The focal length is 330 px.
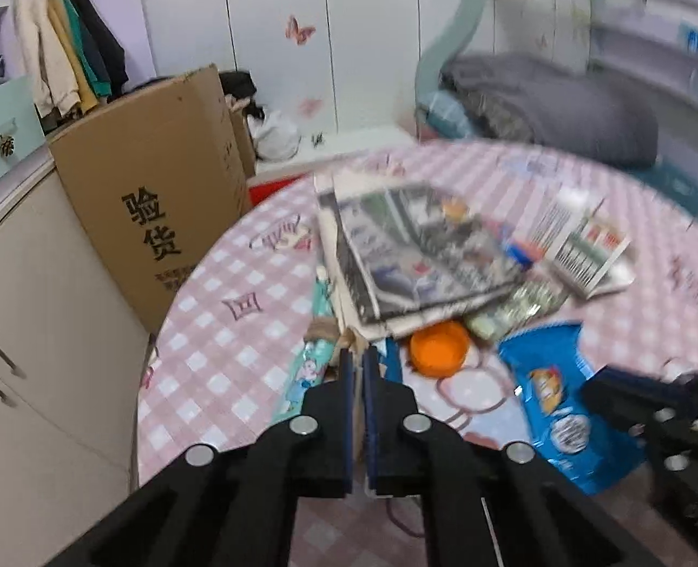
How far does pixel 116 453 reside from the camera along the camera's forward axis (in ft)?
2.099

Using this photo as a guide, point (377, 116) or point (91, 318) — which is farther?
point (377, 116)

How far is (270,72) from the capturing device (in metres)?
1.133

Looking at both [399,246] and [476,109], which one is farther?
[476,109]

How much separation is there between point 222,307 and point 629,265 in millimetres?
312

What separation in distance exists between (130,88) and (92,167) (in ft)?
2.090

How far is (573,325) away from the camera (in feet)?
0.460

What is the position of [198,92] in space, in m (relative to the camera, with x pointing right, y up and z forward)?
(-0.330, 0.413, 0.586)

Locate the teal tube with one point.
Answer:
(305, 378)

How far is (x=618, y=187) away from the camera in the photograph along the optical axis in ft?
0.930

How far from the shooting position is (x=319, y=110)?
1293 millimetres

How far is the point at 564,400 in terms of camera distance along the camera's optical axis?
0.126 metres

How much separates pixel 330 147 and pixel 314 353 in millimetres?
1213

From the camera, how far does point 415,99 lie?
132.8cm

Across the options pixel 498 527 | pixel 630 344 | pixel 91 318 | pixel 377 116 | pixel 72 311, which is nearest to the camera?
pixel 498 527

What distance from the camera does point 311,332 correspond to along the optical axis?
0.170 metres

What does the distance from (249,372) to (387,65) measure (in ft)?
4.722

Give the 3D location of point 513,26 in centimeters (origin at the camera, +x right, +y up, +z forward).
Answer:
(78.9, 123.5, 109.5)
